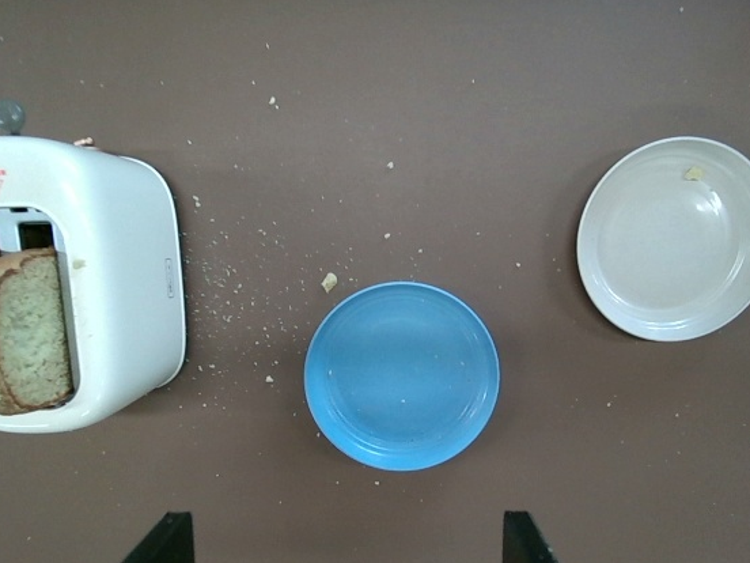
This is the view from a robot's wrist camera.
[request] If the left side of the image is trimmed away right up to the gripper, is the white toaster removed?
[reply] Yes
[request] Splitting the image down the middle, would the left piece hold less or more of the white toaster than the right piece?
[reply] More
